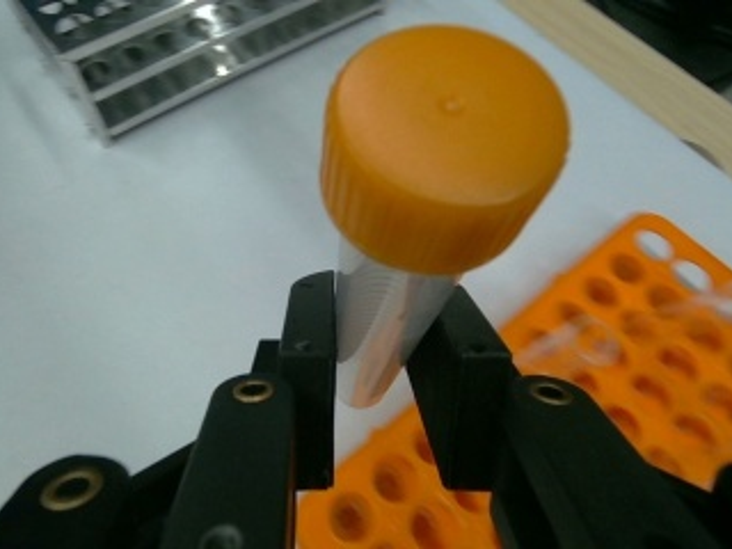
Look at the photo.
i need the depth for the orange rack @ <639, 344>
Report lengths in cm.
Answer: The orange rack @ <639, 344> sits about 23.9 centimeters away.
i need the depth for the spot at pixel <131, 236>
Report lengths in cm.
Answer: The spot at pixel <131, 236> sits about 28.5 centimeters away.
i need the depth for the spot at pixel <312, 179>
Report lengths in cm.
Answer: The spot at pixel <312, 179> sits about 31.8 centimeters away.
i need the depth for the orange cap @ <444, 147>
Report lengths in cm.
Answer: The orange cap @ <444, 147> sits about 4.3 centimeters away.
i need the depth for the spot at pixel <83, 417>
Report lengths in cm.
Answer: The spot at pixel <83, 417> sits about 23.7 centimeters away.
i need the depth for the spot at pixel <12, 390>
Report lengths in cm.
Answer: The spot at pixel <12, 390> sits about 23.9 centimeters away.
